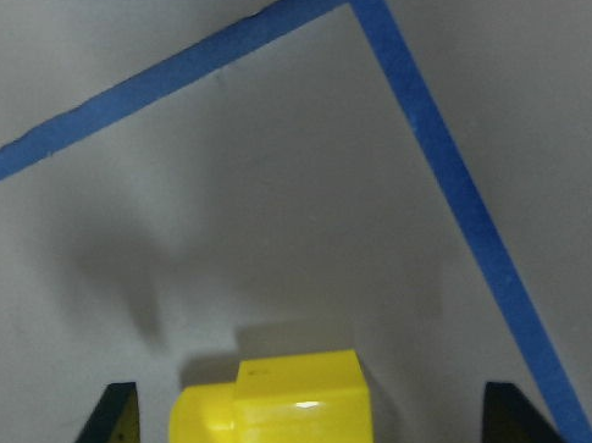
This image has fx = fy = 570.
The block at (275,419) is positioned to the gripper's left.
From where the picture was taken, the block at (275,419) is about 6 inches away.
